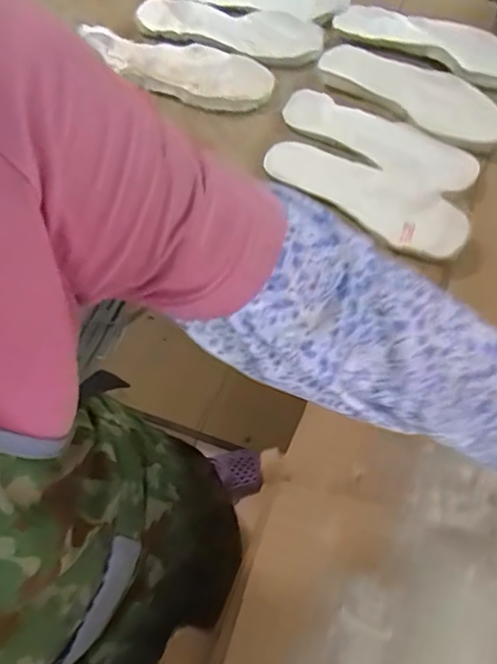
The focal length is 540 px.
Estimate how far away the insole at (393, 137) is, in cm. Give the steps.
Opposite edges: (287, 100), (476, 181)
True size ≈ 26.8 cm
Size in pixels = √((476 - 287)² + (181 - 100)²) = 206 px
Distance from the camera = focal length · true size / size in pixels = 540 · 26.8 / 206 = 70.3 cm
